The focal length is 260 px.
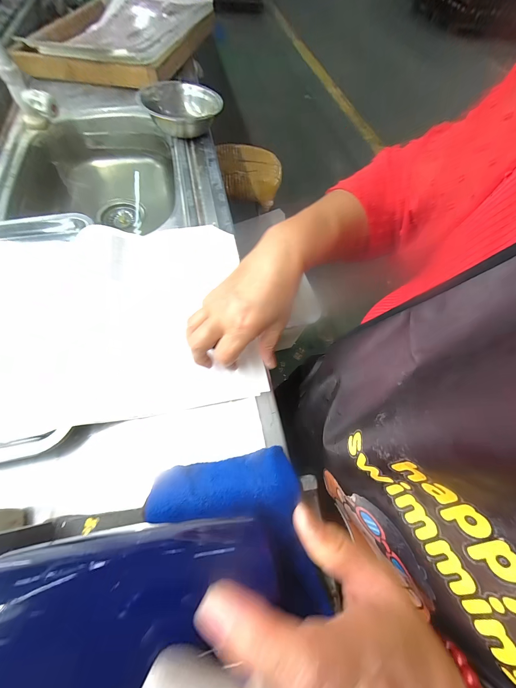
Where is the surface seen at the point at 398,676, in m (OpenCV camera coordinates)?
(0.063, 0.148, 0.116)

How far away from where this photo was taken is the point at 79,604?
139mm

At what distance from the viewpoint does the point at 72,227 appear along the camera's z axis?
1.306ft

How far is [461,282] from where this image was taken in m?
0.168

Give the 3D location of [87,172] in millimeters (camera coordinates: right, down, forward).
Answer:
(-416, -417, 638)

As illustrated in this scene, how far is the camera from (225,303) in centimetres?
24.2

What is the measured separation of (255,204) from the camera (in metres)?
0.919

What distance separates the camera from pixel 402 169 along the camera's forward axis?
269mm

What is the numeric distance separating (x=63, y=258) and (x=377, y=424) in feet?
1.564

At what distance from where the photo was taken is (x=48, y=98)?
52.7 centimetres

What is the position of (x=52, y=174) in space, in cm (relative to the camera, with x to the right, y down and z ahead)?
(-48.8, -40.3, 62.1)

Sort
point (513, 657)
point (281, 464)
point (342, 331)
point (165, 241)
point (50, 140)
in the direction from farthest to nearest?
point (342, 331), point (50, 140), point (165, 241), point (281, 464), point (513, 657)

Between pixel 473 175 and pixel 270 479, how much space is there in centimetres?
27.2

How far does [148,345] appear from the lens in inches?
15.75

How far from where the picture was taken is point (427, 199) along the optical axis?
229mm

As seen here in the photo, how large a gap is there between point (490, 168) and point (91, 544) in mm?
350

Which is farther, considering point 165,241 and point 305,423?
point 165,241

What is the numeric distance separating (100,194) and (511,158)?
2.673 ft

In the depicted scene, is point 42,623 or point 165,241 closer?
point 42,623

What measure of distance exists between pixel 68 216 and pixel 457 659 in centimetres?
60.6

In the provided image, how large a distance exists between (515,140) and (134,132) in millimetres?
791

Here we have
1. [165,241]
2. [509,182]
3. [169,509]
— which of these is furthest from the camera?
[165,241]

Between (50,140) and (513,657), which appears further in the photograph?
(50,140)
